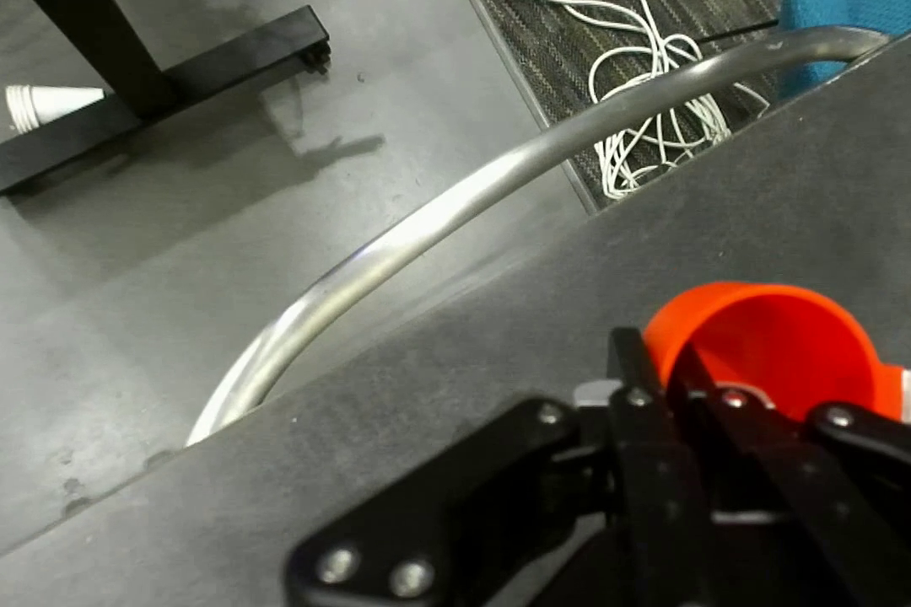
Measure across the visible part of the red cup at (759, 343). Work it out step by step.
Actual span ≈ 6.7 cm
Edge pixels: (653, 317), (901, 379)
Apparent span = √((901 - 653)² + (379 - 317)²) = 256 px
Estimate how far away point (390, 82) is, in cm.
112.1
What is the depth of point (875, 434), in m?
0.11
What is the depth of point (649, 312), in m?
0.30
